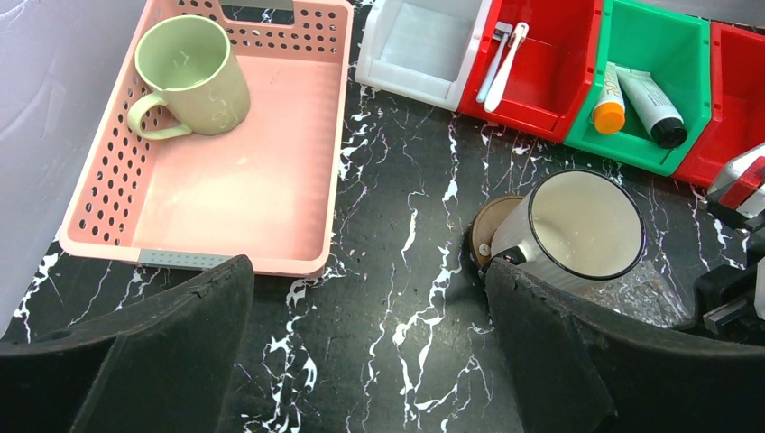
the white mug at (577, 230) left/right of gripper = Right.
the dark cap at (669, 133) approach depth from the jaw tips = 23.6cm.
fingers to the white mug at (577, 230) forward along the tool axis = 11.9cm.
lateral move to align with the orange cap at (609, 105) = 23.9cm right.
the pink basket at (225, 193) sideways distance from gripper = 15.5cm left.
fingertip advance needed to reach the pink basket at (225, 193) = 19.9cm.
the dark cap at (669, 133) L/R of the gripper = Right.
